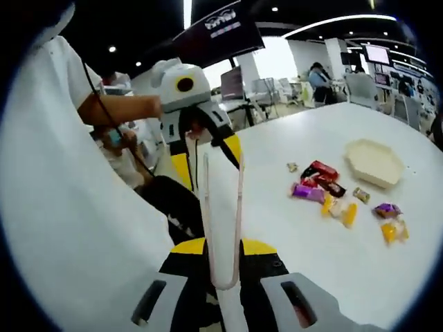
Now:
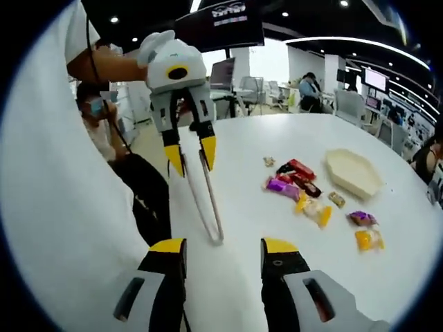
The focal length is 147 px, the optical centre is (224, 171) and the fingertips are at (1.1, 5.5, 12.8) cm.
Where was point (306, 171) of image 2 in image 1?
[329, 172]
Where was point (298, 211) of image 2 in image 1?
[325, 214]
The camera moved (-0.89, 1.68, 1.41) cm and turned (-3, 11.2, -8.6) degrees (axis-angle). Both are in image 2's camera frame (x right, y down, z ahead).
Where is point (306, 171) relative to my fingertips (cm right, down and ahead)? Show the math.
In image 1: (329, 172)
Lens distortion: too large to triangulate
Depth: about 31.2 cm
Right of the camera: about 19.7 cm
Down from the camera: about 0.1 cm
From the fingertips = (right, down, depth) - fingertips = (19.7, 0.1, 31.2) - (1.1, 5.5, 12.8) = (18.6, -5.4, 18.4) cm
Between the fingers? no
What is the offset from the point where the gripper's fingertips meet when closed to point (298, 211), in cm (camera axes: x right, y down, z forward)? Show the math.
In image 1: (325, 214)
Lens distortion: too large to triangulate
Depth: about 23.2 cm
Right of the camera: about 13.4 cm
Down from the camera: about 7.2 cm
From the fingertips = (right, down, depth) - fingertips = (13.4, 7.2, 23.2) - (1.1, 5.5, 12.8) = (12.3, 1.7, 10.4) cm
Between the fingers? no
